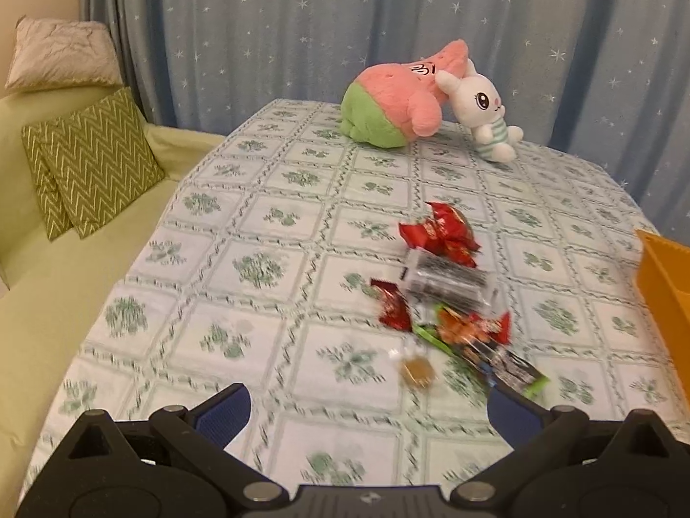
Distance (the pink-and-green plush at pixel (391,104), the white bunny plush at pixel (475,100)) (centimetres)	14
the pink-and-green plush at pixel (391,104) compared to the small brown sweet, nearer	small brown sweet
